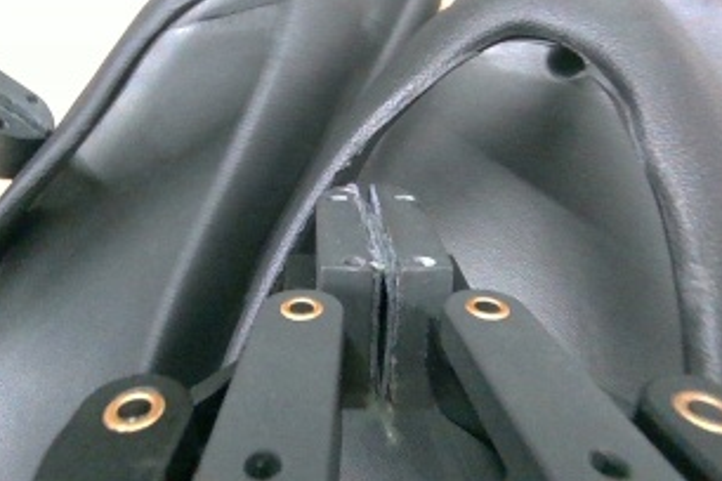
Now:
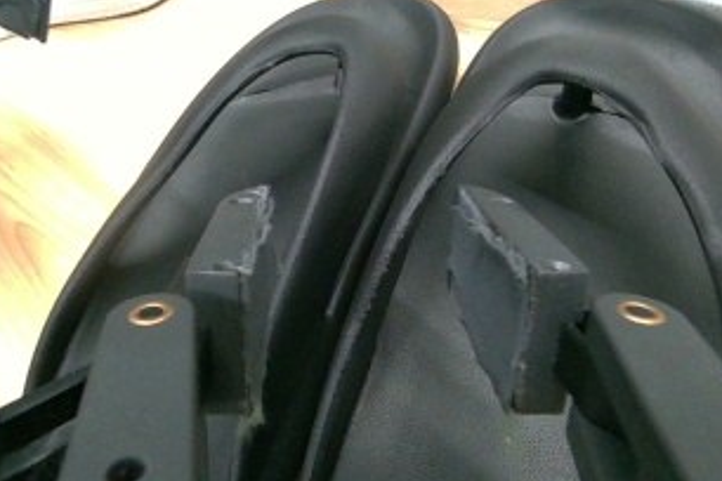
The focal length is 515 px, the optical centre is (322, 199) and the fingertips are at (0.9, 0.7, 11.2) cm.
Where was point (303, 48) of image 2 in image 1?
out of view
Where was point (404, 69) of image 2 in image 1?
[373, 0]
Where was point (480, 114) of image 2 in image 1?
[419, 76]
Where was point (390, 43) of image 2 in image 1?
out of view
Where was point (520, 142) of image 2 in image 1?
[498, 100]
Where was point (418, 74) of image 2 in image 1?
[391, 5]
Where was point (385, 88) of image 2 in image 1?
[339, 27]
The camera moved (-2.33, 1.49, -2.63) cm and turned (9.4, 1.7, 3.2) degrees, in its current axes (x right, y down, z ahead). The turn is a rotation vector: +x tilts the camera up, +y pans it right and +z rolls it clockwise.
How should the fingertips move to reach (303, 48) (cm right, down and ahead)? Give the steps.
Same point in image 1: out of view, so can't triangulate
Depth ≈ 18.5 cm
Right of the camera = (x - centre x) · depth / focal length = (303 - 322) · 18.5 / 515 = -0.7 cm
Down from the camera = (y - centre y) · depth / focal length = (48 - 199) · 18.5 / 515 = -5.4 cm
Offset = (right, down, depth) - fingertips = (-0.7, -5.4, 18.5) - (0.9, 0.7, 11.2) = (-1.6, -6.1, 7.3) cm
If I closed now, would that point be between the fingertips? no
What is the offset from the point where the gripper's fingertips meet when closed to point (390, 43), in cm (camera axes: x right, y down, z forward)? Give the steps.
Same point in image 1: out of view, so can't triangulate
Depth ≈ 17.9 cm
Right of the camera = (x - centre x) · depth / focal length = (390 - 322) · 17.9 / 515 = 2.4 cm
Down from the camera = (y - centre y) · depth / focal length = (43 - 199) · 17.9 / 515 = -5.4 cm
Offset = (right, down, depth) - fingertips = (2.4, -5.4, 17.9) - (0.9, 0.7, 11.2) = (1.5, -6.1, 6.7) cm
If I closed now, would that point be between the fingertips? no
